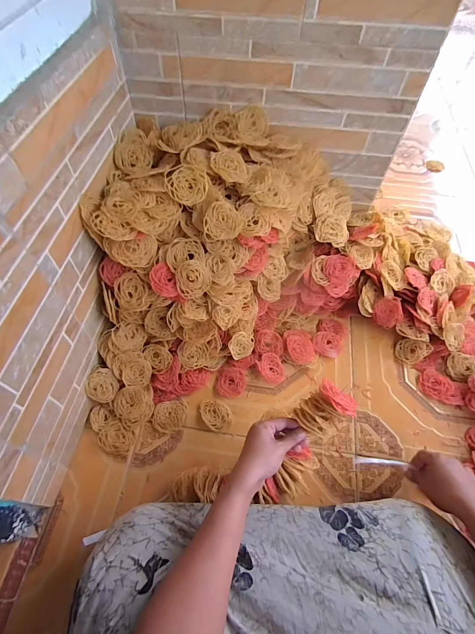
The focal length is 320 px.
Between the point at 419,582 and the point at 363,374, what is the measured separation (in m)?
0.357

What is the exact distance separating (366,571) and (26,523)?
1.619 ft

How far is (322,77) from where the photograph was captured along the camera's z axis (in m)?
0.567

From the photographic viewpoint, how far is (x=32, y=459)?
42.4cm

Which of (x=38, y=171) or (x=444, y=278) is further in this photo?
(x=444, y=278)

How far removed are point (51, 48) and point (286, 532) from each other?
0.714m

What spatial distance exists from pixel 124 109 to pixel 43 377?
49.0 cm

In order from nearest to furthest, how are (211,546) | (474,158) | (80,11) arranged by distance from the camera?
(211,546) → (80,11) → (474,158)

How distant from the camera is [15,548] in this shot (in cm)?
43.1

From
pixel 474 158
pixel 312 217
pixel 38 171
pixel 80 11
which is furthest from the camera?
pixel 474 158

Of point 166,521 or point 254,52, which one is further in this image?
point 254,52

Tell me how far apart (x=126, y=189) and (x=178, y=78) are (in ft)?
0.768

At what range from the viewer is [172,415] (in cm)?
58.2

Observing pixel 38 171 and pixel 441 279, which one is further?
pixel 441 279

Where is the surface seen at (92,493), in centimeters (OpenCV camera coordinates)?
(-24.7, 30.5, 50.6)

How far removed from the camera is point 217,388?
0.619 m

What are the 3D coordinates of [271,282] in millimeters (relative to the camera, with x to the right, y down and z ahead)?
(66, -62, 635)

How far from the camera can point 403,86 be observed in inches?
22.13

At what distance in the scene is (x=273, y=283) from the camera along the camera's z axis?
63.4 cm

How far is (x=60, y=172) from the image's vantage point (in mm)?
437

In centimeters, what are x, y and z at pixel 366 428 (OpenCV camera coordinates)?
(24.1, 21.4, 58.5)

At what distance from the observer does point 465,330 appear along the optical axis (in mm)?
679

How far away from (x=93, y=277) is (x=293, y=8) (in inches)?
19.88
